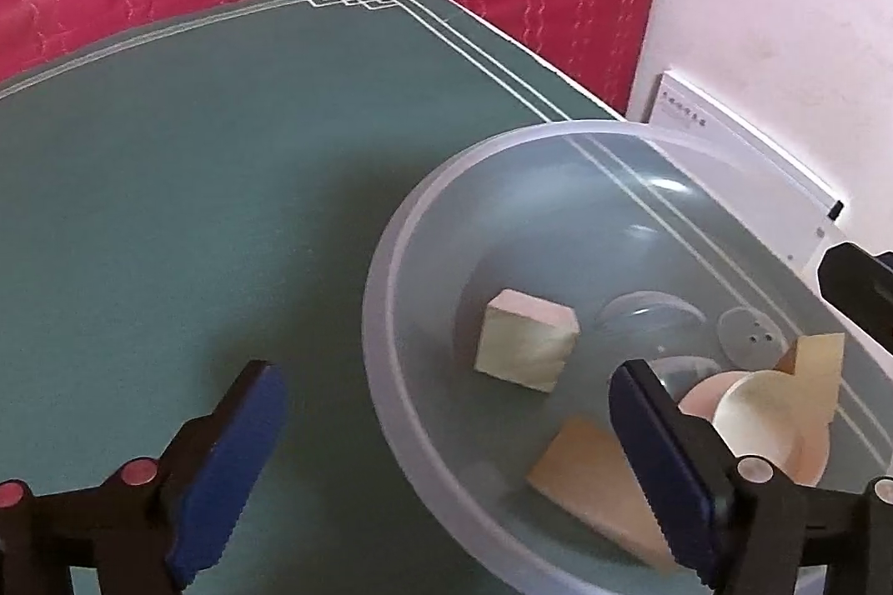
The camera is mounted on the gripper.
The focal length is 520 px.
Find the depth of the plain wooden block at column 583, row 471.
14.2 centimetres
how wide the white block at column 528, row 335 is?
3.0 centimetres
